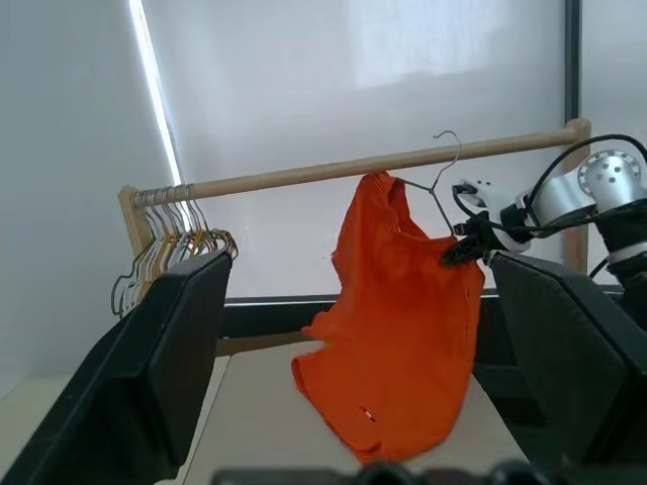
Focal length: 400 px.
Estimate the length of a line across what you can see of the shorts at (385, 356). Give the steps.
Actual size ≈ 28.9 cm
Opposite edges: (351, 449), (430, 238)
Size in the image = √((430 − 351)² + (449 − 238)²) = 225 px
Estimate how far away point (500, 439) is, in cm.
45.1
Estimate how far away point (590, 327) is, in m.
0.069
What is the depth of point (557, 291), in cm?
7.8
